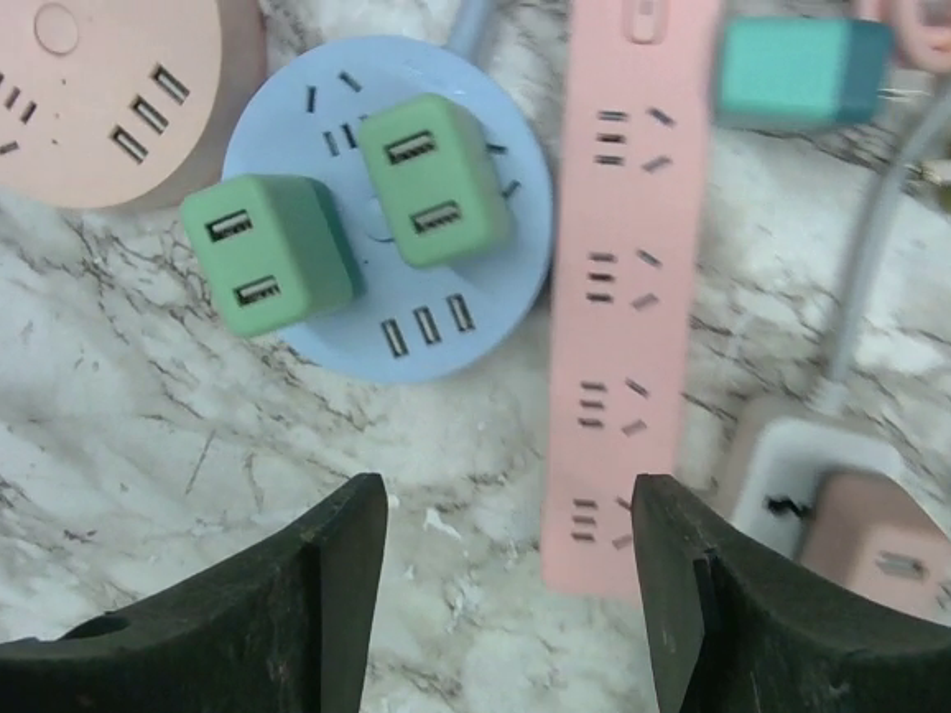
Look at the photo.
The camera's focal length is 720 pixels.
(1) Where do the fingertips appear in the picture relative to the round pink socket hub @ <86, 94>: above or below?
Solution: In the picture, the fingertips are below the round pink socket hub @ <86, 94>.
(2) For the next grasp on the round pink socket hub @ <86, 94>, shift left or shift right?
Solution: Going by the photo, left.
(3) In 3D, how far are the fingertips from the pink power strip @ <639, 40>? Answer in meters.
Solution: Around 0.141 m, I'd say.
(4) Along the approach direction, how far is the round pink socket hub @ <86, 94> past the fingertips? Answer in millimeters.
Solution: Still 137 mm.
